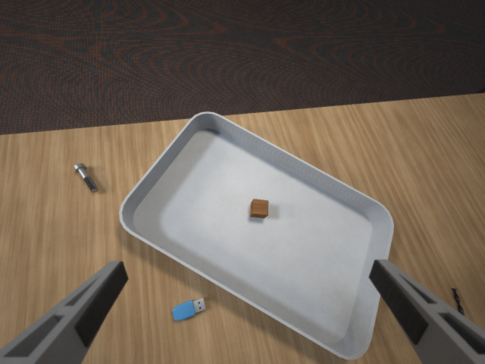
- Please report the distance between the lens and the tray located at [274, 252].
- 0.266 m
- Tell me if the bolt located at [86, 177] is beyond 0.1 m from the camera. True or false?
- true
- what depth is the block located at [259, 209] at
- 0.262 m
